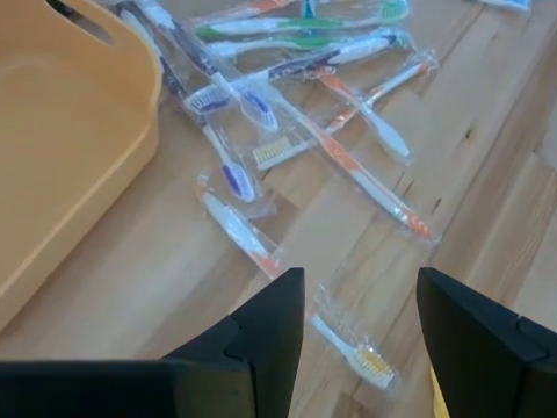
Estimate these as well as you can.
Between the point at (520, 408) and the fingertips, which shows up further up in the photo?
the fingertips

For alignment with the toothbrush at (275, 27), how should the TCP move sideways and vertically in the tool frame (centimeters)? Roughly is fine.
6 centimetres left, then 9 centimetres up

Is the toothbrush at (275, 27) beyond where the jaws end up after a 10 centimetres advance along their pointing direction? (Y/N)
Y

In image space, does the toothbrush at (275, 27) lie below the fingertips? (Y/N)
N

